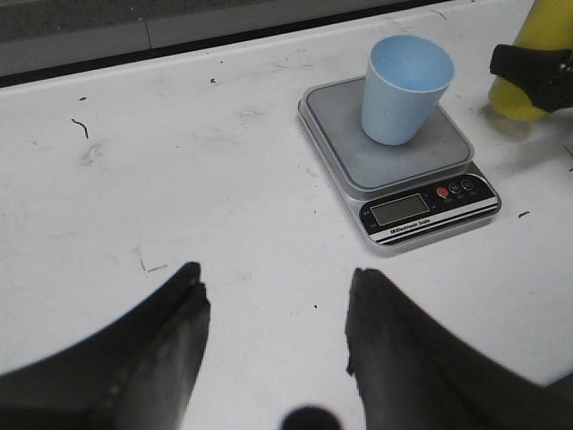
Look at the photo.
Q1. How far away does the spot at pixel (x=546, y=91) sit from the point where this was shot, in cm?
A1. 40.1

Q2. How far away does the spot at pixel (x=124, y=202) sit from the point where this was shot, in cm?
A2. 42.7

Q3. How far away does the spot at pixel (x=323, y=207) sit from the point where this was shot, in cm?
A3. 43.8

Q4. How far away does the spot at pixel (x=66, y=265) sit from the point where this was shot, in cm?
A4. 38.6

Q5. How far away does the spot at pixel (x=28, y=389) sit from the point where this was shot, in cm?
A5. 6.2

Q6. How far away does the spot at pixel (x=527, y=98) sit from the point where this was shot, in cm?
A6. 46.4

